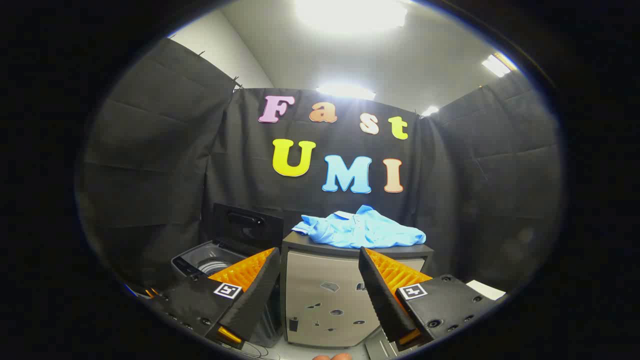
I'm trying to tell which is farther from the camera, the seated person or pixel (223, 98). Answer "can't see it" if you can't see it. can't see it
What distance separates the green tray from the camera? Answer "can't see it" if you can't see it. can't see it
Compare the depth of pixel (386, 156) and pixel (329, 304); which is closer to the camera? Going with pixel (329, 304).
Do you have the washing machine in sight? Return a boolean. True
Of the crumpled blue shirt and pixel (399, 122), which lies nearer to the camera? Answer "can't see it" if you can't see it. The closer one is the crumpled blue shirt.
